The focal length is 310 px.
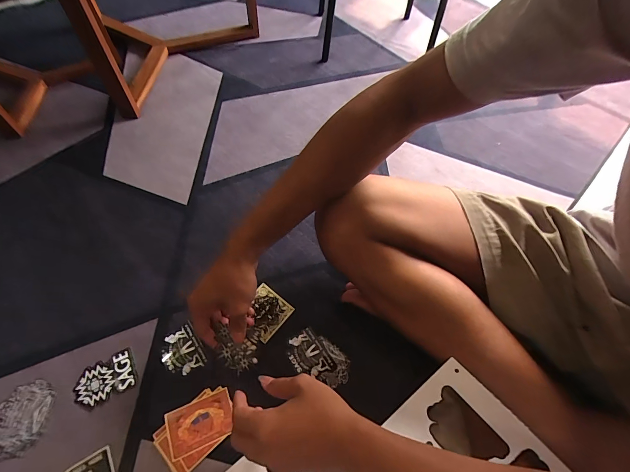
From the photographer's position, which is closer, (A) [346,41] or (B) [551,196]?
(B) [551,196]

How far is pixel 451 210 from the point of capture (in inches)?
15.56

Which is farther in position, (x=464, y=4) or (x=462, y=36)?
(x=464, y=4)

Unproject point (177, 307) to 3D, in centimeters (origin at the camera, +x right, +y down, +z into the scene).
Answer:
(-20.7, 10.9, 46.6)

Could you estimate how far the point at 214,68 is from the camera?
0.790 meters

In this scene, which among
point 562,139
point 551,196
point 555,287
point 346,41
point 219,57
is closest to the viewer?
point 555,287

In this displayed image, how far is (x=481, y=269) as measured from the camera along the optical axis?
383 mm

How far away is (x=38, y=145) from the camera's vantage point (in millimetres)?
605

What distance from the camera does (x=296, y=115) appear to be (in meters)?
0.676

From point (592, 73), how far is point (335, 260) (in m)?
0.299

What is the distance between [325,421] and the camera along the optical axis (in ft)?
0.916

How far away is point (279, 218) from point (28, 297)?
416 mm

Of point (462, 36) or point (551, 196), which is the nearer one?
point (462, 36)

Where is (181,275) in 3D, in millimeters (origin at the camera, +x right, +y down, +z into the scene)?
(-212, 63, 490)

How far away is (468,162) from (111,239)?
2.301 ft

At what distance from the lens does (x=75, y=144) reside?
1.998 ft

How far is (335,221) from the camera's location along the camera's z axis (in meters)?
0.380

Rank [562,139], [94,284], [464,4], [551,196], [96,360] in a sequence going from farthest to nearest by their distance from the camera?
[464,4], [562,139], [551,196], [94,284], [96,360]

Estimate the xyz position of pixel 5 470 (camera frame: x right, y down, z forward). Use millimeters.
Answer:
(-360, 272, 359)

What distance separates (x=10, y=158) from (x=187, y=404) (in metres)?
0.574

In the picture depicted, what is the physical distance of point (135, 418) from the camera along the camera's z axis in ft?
1.294

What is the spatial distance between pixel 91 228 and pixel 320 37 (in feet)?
2.534

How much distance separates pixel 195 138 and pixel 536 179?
722 millimetres
